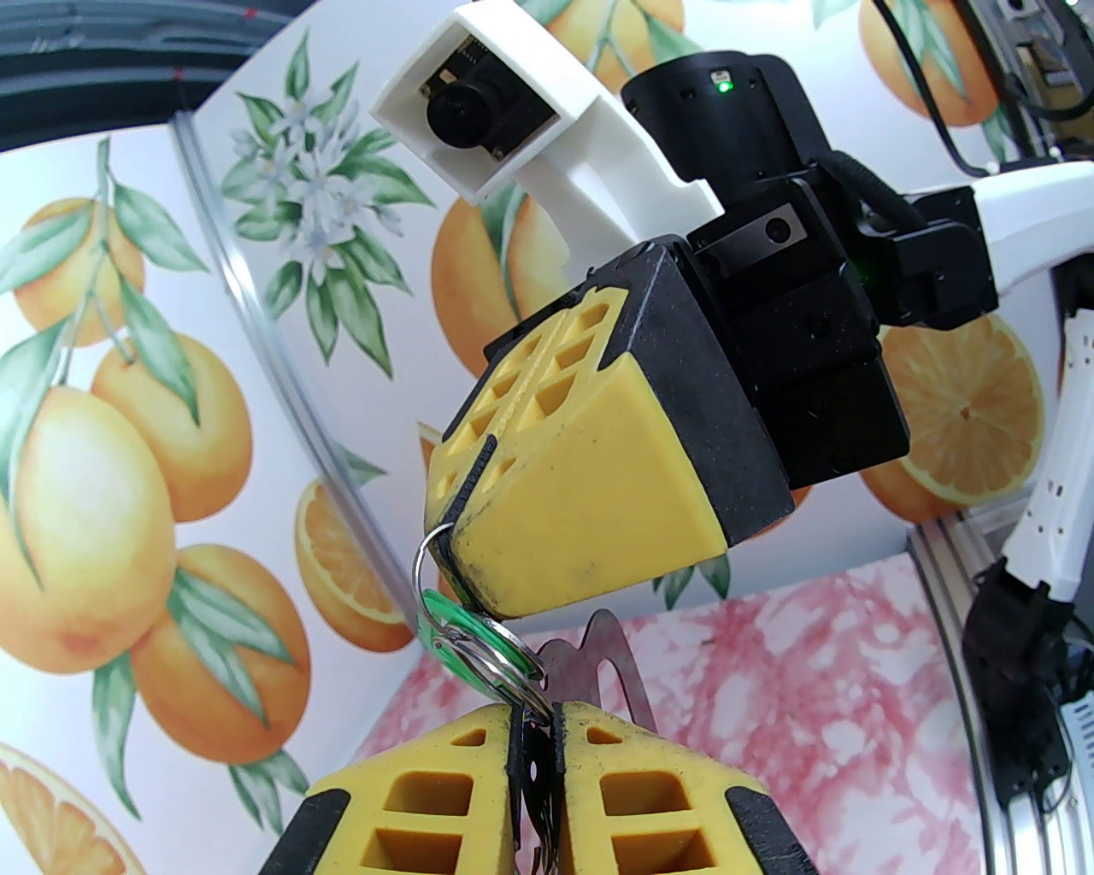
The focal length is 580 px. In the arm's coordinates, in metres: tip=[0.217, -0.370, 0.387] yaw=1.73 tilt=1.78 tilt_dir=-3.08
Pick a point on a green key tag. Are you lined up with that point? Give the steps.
Green key tag: at (446, 612)
Where the gripper would land if it went straight down: (504, 705)
Error right in the image ≈ 0.001 m
Error up in the image ≈ -0.003 m
Image right, in the arm's axes = (cos(yaw), sin(yaw)) = (cos(1.73), sin(1.73)) = (-0.159, 0.987)
Image up, in the arm's axes = (-sin(yaw), cos(yaw)) = (-0.987, -0.159)
Move = error right × image right + error up × image up = 0.001 × (-0.159, 0.987) + (-0.003) × (-0.987, -0.159) = (0.003, 0.001) m
New position = tip + move = (0.217, -0.370) + (0.003, 0.001) = (0.220, -0.369) m
Length of the move = √(0.003² + 0.001²) = 0.003 m
Lined up (within 0.02 m)? 0.003 < 0.02, so yes
